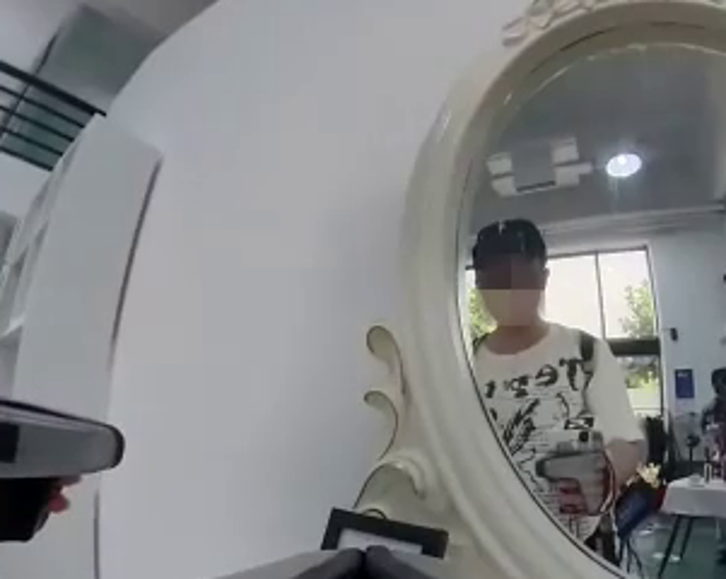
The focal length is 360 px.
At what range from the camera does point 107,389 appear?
87.5 centimetres

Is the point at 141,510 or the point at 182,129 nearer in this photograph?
the point at 141,510

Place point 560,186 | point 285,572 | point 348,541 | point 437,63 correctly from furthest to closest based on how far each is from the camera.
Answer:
point 437,63 > point 560,186 > point 348,541 > point 285,572

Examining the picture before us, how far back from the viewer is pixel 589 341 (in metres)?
0.281

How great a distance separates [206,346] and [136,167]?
0.800m

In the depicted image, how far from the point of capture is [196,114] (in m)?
1.084

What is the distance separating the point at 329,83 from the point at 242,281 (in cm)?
40.8

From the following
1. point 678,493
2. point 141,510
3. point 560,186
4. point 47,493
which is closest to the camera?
point 47,493

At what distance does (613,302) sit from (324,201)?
412 millimetres

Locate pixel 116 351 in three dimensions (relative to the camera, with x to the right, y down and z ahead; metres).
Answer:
(-0.683, 0.146, 0.891)

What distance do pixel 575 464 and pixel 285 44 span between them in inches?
41.72

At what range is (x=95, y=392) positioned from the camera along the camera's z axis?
0.846 metres

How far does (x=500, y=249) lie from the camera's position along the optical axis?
34.7cm

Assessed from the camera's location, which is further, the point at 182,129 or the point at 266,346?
the point at 182,129

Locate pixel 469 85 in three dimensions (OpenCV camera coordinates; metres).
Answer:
(0.119, -0.236, 0.399)

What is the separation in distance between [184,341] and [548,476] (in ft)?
2.188

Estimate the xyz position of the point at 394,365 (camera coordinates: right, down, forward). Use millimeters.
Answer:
(30, 71, 336)

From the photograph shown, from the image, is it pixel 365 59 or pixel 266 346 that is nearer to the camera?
pixel 266 346

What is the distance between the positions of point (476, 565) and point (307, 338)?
0.339m

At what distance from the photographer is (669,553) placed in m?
0.177

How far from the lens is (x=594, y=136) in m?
0.351

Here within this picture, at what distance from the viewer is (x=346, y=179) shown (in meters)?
0.548

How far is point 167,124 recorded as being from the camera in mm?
1258
